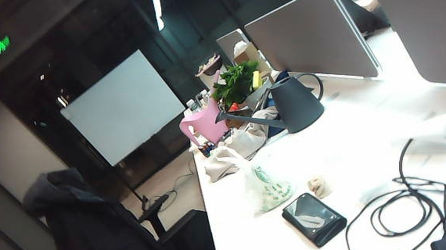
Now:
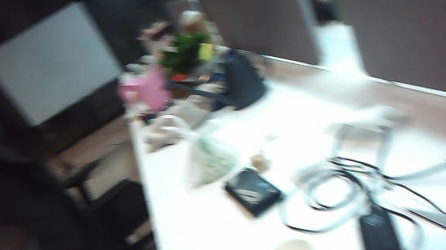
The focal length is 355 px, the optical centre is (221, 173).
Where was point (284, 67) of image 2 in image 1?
[337, 83]
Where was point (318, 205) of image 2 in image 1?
[386, 232]
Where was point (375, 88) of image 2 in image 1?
[438, 95]
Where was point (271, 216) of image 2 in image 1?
[335, 244]
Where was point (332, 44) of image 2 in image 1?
[389, 51]
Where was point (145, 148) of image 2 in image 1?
[207, 178]
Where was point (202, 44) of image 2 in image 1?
[254, 73]
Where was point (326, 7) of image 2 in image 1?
[379, 14]
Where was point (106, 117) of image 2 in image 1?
[174, 150]
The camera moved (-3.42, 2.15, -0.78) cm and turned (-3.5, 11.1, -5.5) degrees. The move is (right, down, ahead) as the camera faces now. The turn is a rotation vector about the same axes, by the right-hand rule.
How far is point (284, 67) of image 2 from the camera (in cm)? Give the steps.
Same point in image 1: (337, 83)
Lens distortion: small
With the camera's turn undone = (337, 83) rotated by (3.5, -11.1, 5.5) degrees = (275, 72)
Disparity in x = 275 - 284 = -9 px, too small to triangulate
Depth by eye ≈ 140.5 cm
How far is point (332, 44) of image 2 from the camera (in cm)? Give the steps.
Same point in image 1: (389, 51)
Lens distortion: small
With the camera's turn undone = (389, 51) rotated by (3.5, -11.1, 5.5) degrees = (325, 49)
Disparity in x = 325 - 332 = -7 px, too small to triangulate
Depth by eye ≈ 134.9 cm
